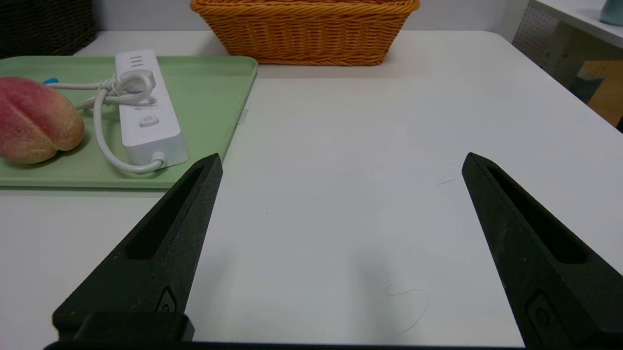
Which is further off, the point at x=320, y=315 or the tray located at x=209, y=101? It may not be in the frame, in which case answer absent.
Farther: the tray located at x=209, y=101
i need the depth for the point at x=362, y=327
Maybe 18.3 cm.
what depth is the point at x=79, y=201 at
Its depth is about 25.9 cm.
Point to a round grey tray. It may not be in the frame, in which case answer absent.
absent
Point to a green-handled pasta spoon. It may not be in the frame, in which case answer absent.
absent
